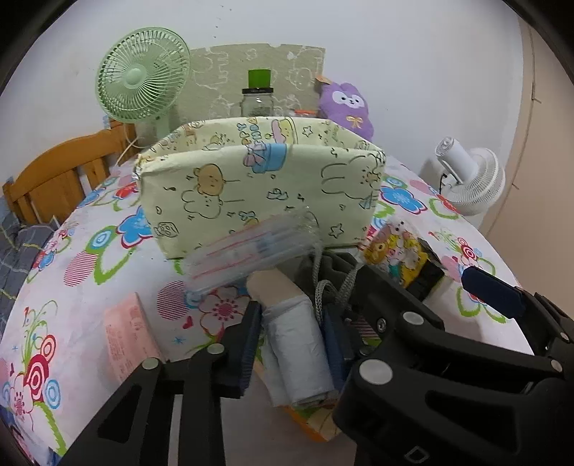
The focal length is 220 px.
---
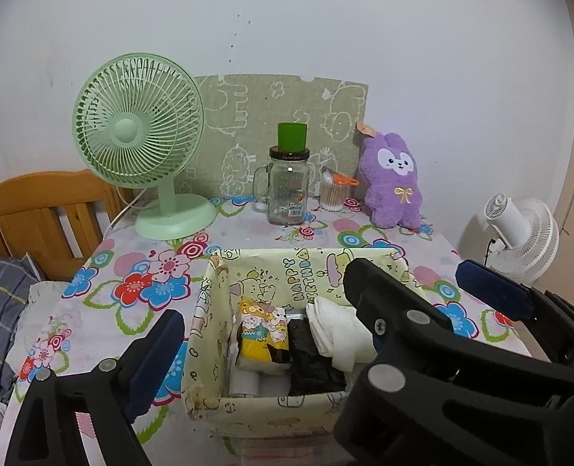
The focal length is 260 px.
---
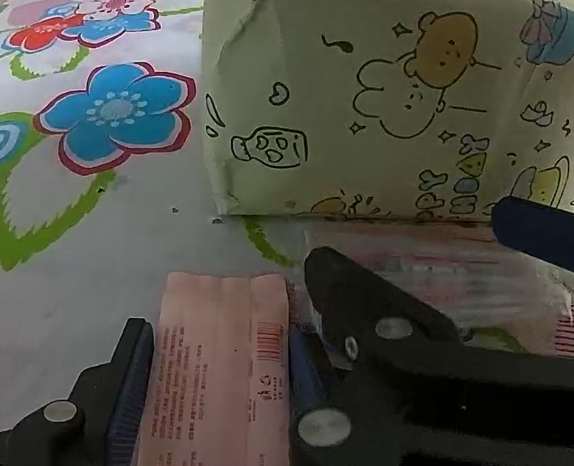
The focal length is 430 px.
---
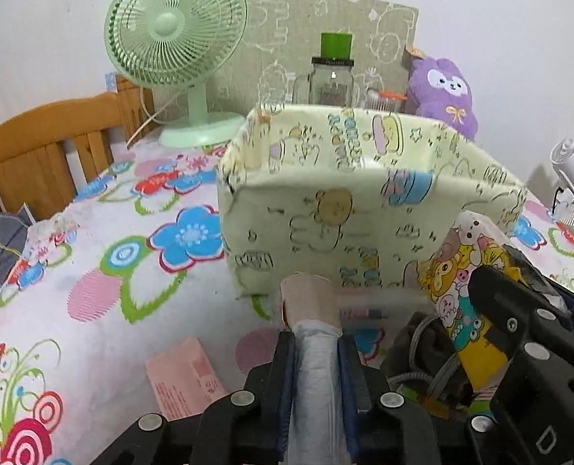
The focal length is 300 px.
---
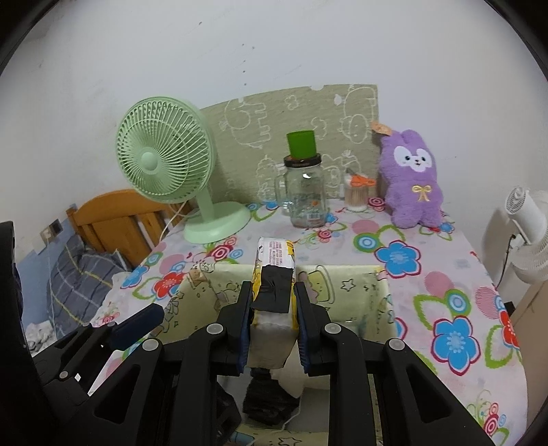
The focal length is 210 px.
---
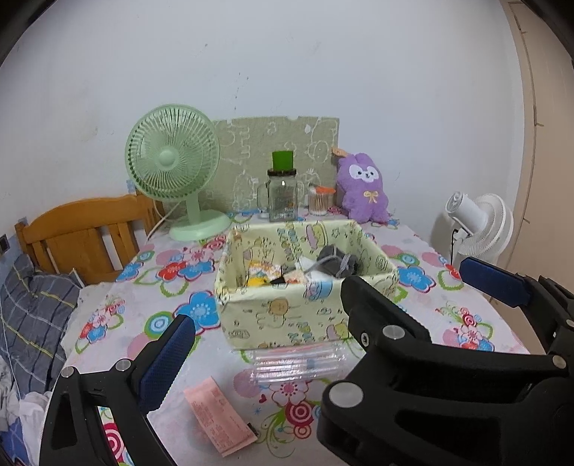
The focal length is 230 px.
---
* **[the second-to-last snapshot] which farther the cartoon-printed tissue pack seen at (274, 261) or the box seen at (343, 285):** The box.
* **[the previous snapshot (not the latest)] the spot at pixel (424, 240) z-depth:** 32 cm.
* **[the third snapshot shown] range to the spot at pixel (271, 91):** 11 cm.
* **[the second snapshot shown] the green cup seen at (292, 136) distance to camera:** 42 cm.
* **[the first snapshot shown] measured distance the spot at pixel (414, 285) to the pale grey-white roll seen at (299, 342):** 10 cm.
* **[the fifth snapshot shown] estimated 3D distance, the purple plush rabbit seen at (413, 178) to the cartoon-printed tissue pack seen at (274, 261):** 36 cm.
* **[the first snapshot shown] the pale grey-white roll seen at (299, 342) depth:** 10 cm.
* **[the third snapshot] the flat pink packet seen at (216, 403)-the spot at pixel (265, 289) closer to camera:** The flat pink packet seen at (216, 403).
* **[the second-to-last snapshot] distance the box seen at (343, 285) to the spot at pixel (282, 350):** 11 cm.
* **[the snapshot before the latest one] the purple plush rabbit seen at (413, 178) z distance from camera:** 33 cm.
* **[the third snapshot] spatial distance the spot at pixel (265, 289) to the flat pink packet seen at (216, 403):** 4 cm.
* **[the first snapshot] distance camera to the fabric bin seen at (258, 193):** 15 cm.
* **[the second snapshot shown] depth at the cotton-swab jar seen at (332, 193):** 53 cm.
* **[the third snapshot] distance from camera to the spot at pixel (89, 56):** 24 cm.
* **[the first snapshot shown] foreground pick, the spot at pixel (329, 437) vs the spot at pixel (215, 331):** The spot at pixel (329, 437).
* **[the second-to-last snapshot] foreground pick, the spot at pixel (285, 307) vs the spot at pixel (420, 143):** The spot at pixel (285, 307).
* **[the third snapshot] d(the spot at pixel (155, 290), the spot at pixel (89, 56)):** 19 cm.
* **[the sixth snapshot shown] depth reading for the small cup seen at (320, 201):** 64 cm.
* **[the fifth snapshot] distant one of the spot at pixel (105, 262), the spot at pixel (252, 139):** The spot at pixel (105, 262).
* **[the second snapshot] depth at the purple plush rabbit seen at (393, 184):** 48 cm.
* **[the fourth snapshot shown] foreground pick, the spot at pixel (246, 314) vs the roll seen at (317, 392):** The roll seen at (317, 392).
